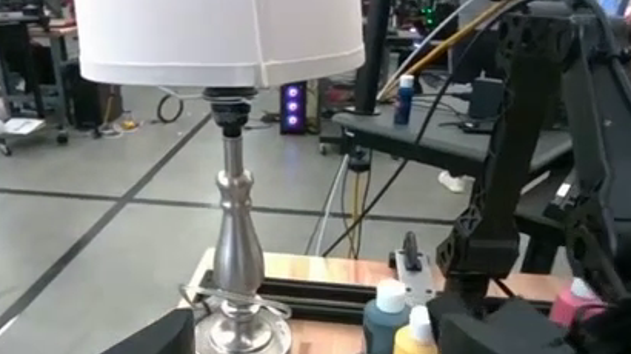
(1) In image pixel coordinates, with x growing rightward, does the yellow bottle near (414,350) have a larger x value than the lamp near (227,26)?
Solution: yes
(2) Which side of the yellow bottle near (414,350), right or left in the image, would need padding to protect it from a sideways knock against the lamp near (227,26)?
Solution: left
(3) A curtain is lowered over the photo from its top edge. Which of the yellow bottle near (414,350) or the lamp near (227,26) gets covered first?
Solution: the lamp
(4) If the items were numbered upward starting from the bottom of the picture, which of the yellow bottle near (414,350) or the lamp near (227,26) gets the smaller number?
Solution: the yellow bottle
